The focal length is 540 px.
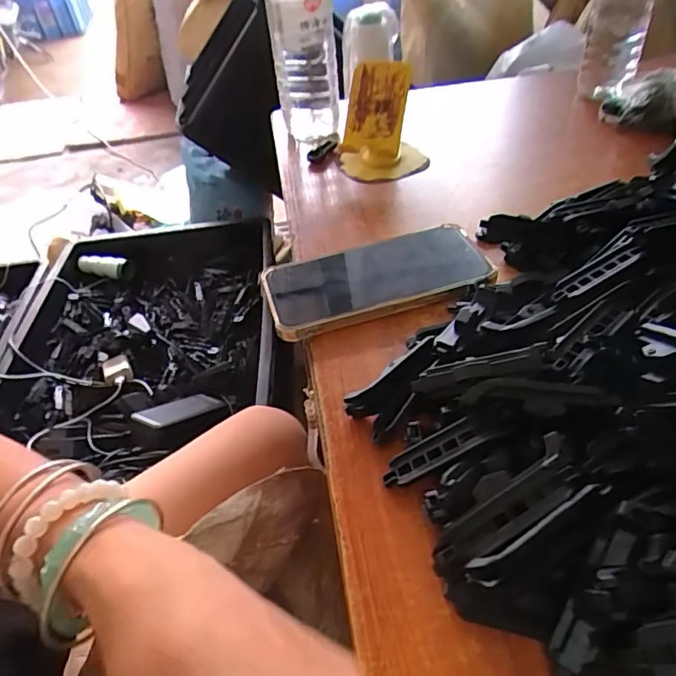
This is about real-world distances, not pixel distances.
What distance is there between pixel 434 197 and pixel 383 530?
0.732 meters

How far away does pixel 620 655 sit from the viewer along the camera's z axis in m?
0.193

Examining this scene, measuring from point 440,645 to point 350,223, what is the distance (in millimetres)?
352

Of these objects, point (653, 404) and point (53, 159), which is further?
point (53, 159)

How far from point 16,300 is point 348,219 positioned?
0.788 m

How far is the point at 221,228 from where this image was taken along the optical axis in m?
1.071

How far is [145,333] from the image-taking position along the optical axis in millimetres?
901

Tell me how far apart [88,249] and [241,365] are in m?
0.484

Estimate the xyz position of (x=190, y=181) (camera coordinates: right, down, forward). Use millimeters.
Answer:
(-322, -342, 1183)

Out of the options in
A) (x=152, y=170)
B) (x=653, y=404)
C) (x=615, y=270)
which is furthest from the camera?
(x=152, y=170)

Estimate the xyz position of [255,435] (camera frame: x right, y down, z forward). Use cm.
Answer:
(-7.4, 8.7, 48.3)

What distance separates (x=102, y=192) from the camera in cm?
135.3

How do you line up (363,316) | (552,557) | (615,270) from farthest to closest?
(363,316)
(615,270)
(552,557)

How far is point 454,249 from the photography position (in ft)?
1.404

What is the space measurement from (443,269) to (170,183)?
1167 millimetres

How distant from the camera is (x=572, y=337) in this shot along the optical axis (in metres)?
0.296

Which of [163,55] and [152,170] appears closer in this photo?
[152,170]

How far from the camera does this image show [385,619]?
0.241m

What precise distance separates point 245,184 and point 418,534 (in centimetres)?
99.1

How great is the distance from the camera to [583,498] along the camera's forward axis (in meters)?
0.237

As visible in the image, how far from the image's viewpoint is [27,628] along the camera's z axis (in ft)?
1.080

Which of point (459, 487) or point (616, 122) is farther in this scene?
point (616, 122)

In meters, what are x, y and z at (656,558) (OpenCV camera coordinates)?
(0.124, 0.086, 0.210)
